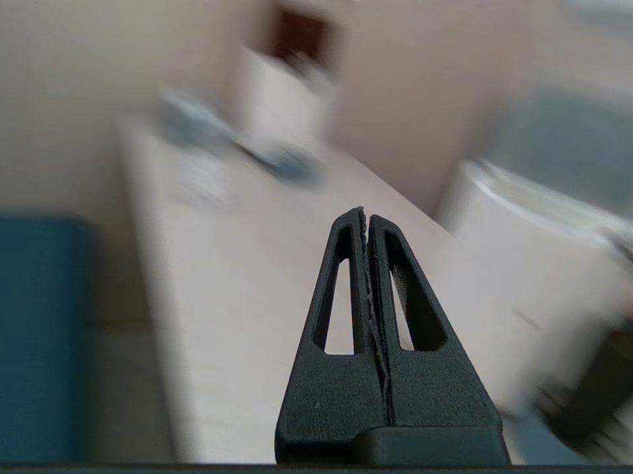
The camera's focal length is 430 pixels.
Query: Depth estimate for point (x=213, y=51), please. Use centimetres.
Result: 114.6 cm
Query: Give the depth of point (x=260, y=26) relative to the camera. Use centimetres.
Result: 115.6 cm
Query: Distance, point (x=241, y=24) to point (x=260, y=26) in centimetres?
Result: 5.0 cm
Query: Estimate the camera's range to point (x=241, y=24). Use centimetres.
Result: 113.9 cm
